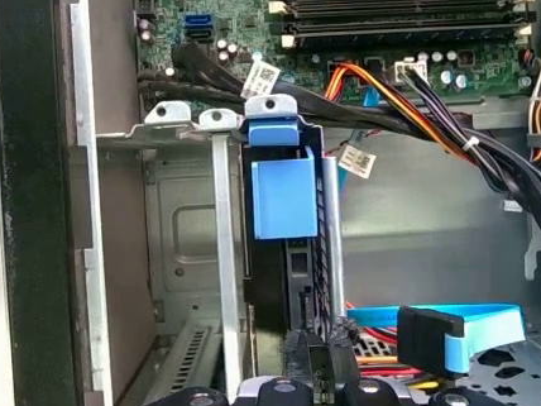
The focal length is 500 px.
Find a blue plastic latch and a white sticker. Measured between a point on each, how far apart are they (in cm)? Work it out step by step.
Blue plastic latch: pixel (285, 194), depth ≈ 16.6 cm
White sticker: pixel (358, 162), depth ≈ 26.9 cm
Offset in the image plane ≈ 4.0 cm
Depth offset = 26.9 - 16.6 = 10.3 cm
Straight-line distance = sqrt(offset in the image plane^2 + depth offset^2) = sqrt(4.0^2 + 10.3^2) = 11.0 cm
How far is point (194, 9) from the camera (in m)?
0.305
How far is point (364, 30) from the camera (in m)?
0.279
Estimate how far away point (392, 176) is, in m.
0.327
